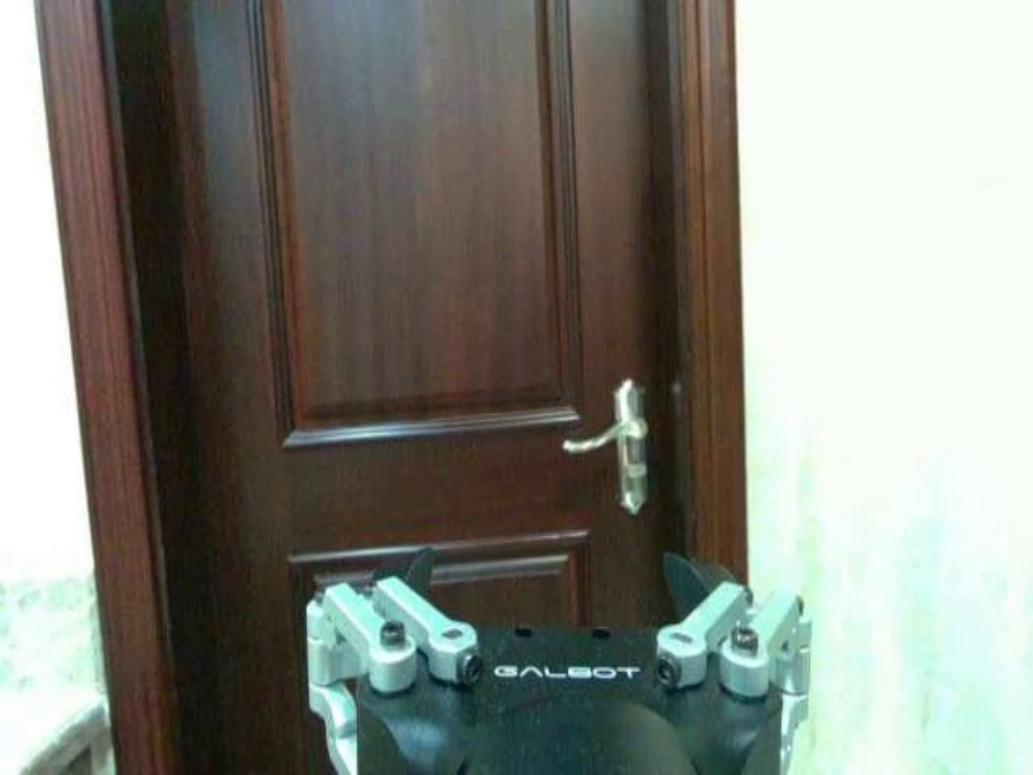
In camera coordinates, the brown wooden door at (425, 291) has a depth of 75 cm.
